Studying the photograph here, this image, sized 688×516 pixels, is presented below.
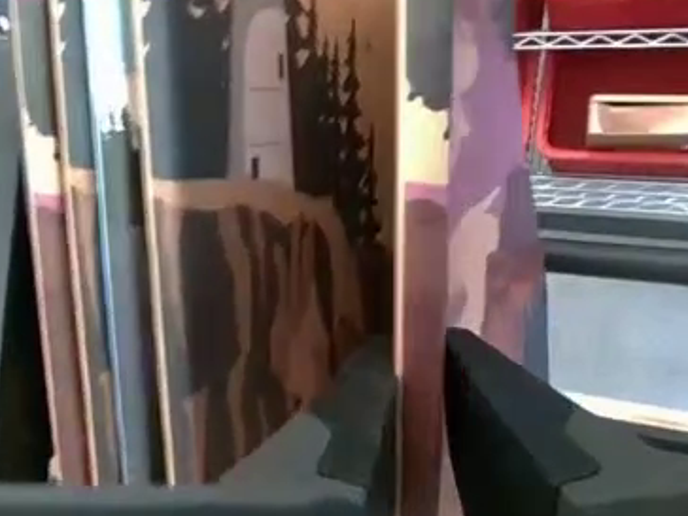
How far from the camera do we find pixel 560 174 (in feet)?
4.298

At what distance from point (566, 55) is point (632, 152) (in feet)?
0.776

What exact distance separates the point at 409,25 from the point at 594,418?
2.15 inches

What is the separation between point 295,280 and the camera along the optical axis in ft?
0.395

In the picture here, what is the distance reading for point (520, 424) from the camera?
0.230ft

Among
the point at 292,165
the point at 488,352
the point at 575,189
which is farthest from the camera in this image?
the point at 575,189

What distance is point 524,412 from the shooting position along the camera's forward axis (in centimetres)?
7.3

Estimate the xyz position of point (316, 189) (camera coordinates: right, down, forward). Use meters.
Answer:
(-0.005, -0.013, 0.122)

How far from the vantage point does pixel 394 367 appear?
0.087 meters

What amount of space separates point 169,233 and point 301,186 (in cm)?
3.2

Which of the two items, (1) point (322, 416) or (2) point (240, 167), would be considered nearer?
(1) point (322, 416)

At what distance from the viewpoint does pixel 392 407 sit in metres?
0.079

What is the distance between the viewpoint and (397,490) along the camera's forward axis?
88mm

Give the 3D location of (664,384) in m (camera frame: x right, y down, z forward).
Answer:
(0.640, 0.253, 1.198)

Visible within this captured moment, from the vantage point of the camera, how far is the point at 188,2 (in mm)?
89

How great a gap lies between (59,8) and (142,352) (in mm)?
53

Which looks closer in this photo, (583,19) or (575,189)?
(583,19)

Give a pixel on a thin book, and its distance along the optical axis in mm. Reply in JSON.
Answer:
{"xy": [416, 195], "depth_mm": 84}
